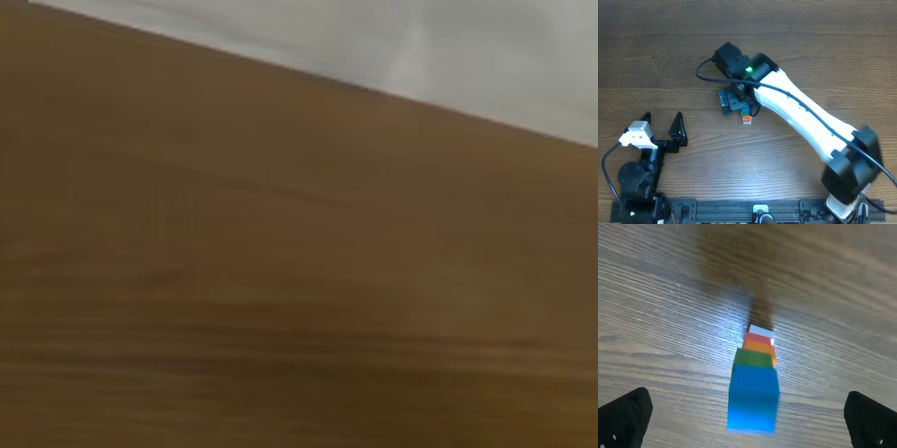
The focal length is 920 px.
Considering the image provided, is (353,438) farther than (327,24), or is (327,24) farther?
(327,24)

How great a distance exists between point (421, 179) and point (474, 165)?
0.063 metres

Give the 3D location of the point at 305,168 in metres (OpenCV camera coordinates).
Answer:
(0.002, -0.033, 0.546)

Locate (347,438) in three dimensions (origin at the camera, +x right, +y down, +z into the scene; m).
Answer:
(0.018, 0.084, 0.375)

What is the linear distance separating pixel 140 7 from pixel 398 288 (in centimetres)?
27.6

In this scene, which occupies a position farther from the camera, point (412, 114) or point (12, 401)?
point (412, 114)

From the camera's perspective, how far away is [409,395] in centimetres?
41.1

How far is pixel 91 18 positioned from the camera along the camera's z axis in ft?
1.999

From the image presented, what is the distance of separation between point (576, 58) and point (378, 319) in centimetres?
34.3

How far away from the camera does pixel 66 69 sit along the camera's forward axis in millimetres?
535

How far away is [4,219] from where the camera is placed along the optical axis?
1.312 ft

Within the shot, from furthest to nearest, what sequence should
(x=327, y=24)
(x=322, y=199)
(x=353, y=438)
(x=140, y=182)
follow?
1. (x=327, y=24)
2. (x=322, y=199)
3. (x=140, y=182)
4. (x=353, y=438)

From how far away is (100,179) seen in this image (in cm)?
45.4

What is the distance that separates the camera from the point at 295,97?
62.2cm

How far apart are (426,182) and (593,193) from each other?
0.496 ft

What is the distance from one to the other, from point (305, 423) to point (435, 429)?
2.40 inches

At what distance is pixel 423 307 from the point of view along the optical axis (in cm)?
47.2

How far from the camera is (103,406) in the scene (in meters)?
0.337

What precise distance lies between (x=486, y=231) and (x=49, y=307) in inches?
11.44

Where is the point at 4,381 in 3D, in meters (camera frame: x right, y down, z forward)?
(-0.107, 0.057, 0.328)

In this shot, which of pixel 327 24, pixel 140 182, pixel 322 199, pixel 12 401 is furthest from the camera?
pixel 327 24

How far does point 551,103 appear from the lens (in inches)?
28.36

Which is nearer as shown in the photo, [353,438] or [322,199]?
[353,438]
